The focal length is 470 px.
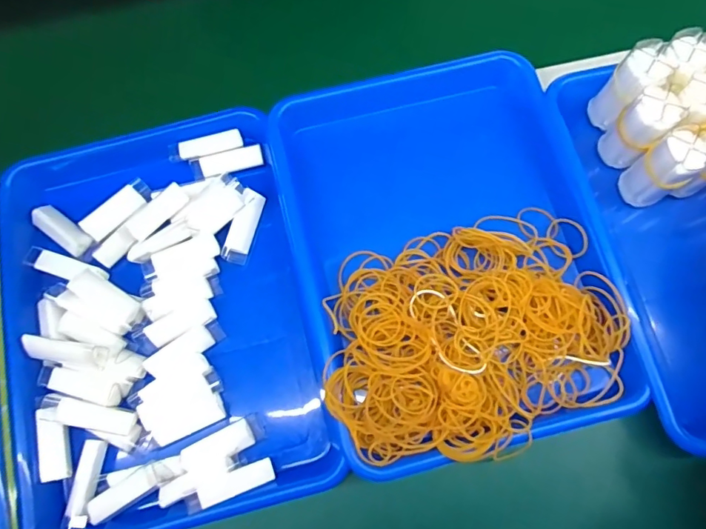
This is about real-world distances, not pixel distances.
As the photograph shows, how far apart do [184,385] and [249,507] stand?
108 mm

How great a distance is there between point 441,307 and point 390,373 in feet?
0.212

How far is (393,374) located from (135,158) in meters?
0.308

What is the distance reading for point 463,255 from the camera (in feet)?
1.317

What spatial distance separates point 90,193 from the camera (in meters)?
0.450

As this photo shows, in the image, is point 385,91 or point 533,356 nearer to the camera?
point 533,356

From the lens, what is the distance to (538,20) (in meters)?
0.821

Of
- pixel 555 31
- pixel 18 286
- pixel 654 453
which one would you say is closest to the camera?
pixel 654 453

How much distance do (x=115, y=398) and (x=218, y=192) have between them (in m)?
0.189

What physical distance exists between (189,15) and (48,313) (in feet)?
2.047

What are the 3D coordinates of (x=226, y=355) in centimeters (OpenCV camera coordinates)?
(-10.6, 7.7, 39.3)

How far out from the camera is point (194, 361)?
378 mm

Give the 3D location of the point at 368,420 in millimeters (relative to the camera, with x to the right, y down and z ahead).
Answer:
(12, 116, 341)

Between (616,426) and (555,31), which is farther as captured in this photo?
(555,31)

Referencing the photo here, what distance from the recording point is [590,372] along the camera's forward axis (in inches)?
15.04

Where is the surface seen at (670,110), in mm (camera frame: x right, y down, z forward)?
(245, -118, 364)

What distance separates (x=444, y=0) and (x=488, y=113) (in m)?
0.494

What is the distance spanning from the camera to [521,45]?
0.852m

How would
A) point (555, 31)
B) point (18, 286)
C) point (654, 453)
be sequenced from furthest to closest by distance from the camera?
point (555, 31) > point (18, 286) > point (654, 453)

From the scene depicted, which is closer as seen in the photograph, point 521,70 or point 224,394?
point 224,394

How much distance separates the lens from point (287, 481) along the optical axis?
350 mm

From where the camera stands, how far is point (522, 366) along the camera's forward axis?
0.368 metres

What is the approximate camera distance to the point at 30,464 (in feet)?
1.168
